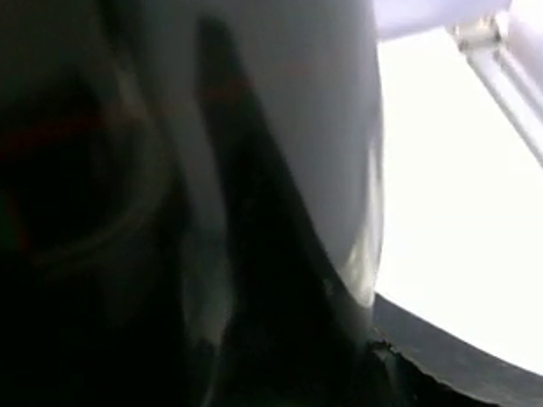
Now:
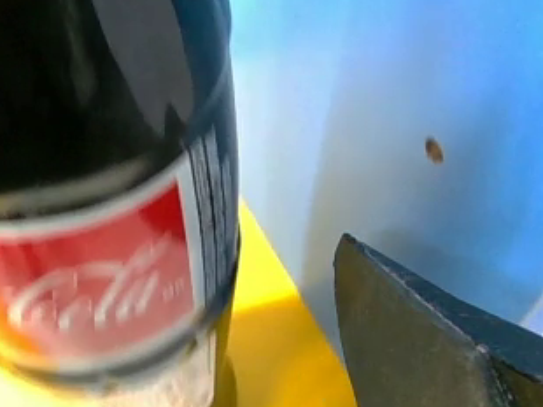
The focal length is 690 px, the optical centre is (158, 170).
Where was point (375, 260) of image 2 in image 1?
on the gripper
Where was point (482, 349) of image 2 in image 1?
on the gripper
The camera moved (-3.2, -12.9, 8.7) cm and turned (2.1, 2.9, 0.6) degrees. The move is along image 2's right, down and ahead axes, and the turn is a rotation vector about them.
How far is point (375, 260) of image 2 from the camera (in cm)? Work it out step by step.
Match in image 1: it moves with the camera, so can't triangulate
Depth by eye ≈ 12.5 cm
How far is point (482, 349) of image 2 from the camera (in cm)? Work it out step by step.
Match in image 1: it moves with the camera, so can't triangulate
Depth by eye ≈ 8.5 cm
